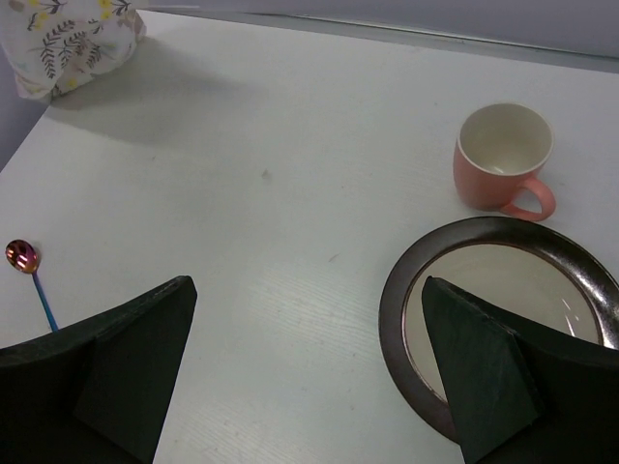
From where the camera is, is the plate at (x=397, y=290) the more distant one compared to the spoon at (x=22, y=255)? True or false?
false
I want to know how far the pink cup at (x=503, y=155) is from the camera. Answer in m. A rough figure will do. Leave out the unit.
0.39
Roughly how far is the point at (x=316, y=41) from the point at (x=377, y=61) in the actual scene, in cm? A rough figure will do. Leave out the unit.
11
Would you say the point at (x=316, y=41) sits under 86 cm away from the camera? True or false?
true
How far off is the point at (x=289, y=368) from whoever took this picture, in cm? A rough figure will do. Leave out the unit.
41
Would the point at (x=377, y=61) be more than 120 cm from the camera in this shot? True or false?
false
